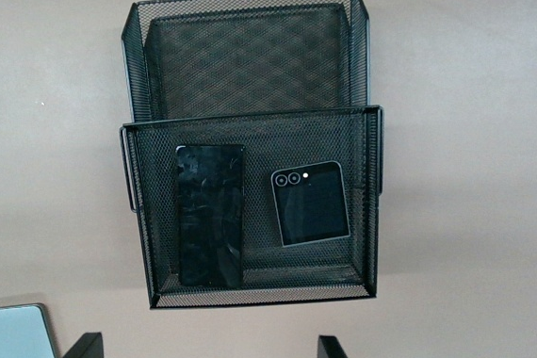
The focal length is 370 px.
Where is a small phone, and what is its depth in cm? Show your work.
Pixel: (311, 203)
Edge pixels: (304, 166), (317, 240)
Size in pixels = √((317 - 304)² + (240 - 166)²) = 75 px
Physical size ≈ 7.9 cm
Depth = focal length × physical size / size in pixels = 370 × 7.9 / 75 = 39.0 cm
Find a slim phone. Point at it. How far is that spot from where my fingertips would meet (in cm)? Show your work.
Where the fingertips would meet: at (213, 344), depth ≈ 16.4 cm
Slim phone: at (210, 215), depth ≈ 38.6 cm
Ahead = object depth - fingertip depth = 38.6 - 16.4 = 22.2 cm
Right of the fingertips ≈ -1.8 cm
Down from the fingertips ≈ -5.6 cm
Straight-line distance = √(ahead² + right² + down²) = √(22.2² + (-1.8)² + (-5.6)²) = 23.0 cm
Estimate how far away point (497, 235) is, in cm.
52.9
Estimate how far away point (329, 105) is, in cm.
49.2
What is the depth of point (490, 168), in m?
0.51
